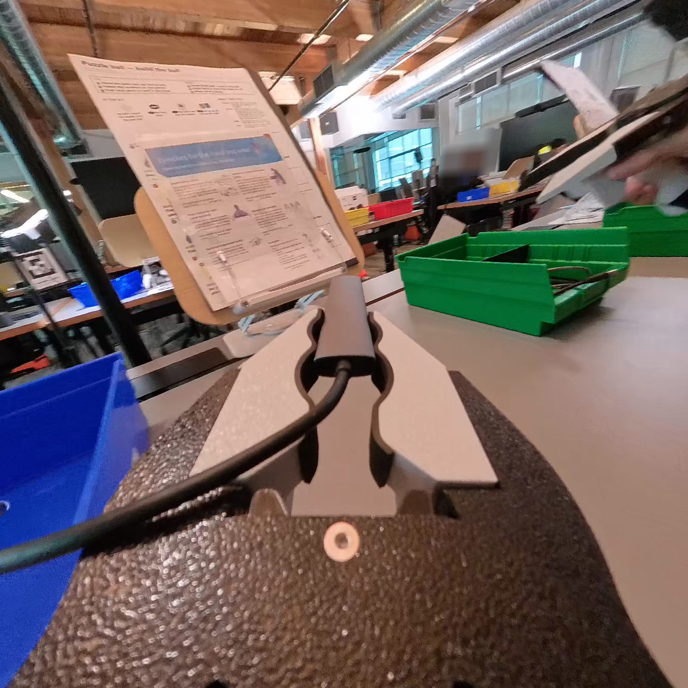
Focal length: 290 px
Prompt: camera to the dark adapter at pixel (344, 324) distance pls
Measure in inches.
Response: Estimated at 4.7 inches.

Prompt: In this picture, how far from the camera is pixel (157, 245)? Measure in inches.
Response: Pixel (157, 245) sits about 16.4 inches away.

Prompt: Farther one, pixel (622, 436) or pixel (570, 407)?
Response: Pixel (570, 407) is further.

